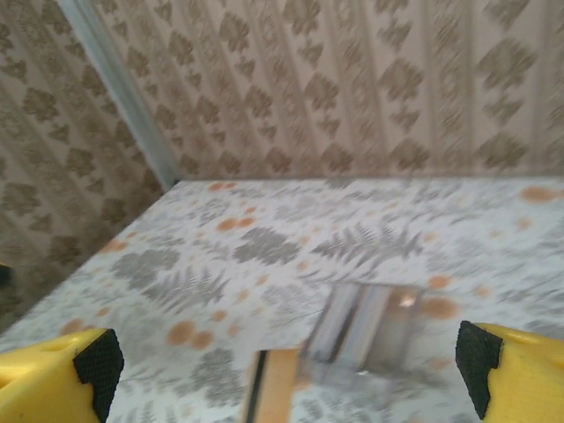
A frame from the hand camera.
nearer the camera? the surface at <452, 337> or the surface at <542, 188>
the surface at <452, 337>
From the surface at <452, 337>, how far is the surface at <442, 252>, in centimetres?
around 12.6 cm
quick check: the surface at <442, 252> or the surface at <247, 242> closer to cam?
the surface at <442, 252>
Let me know the depth of the surface at <411, 256>. (Unit: centimetres)
around 45.4 cm
The surface at <159, 153> is how far from the camera, in centimetres?
around 91.9 cm
What's the camera's distance to the surface at <39, 272>, in centimetres?
around 70.9 cm
Estimate the distance that separates the surface at <159, 153> and the surface at <247, 242>. (Unit: centimetres)
around 47.3 cm
